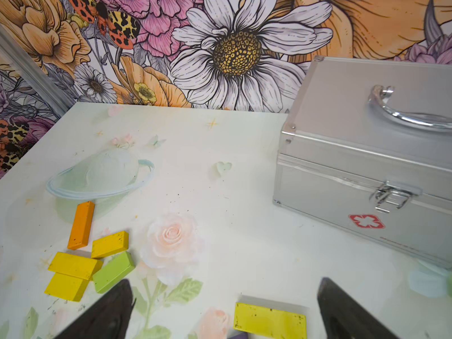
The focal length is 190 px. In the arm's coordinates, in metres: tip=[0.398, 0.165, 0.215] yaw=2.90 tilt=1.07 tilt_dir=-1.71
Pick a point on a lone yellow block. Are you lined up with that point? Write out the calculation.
Lone yellow block: at (271, 319)
Where the gripper would land if it went straight down: (250, 304)
Error right in the image ≈ 0.024 m
Error up in the image ≈ -0.016 m
Image right, in the arm's axes = (cos(yaw), sin(yaw)) = (cos(2.90), sin(2.90)) = (-0.971, 0.239)
Image up, in the arm's axes = (-sin(yaw), cos(yaw)) = (-0.239, -0.971)
Move = error right * image right + error up * image up = 0.024 * (-0.971, 0.239) + (-0.016) * (-0.239, -0.971) = (-0.019, 0.021) m
Target = tip + move = (0.398, 0.165) + (-0.019, 0.021) = (0.379, 0.186) m
Length of the move = sqrt((-0.019)^2 + 0.021^2) = 0.028 m
Lined up (within 0.02 m)? 0.028 >= 0.02, so no
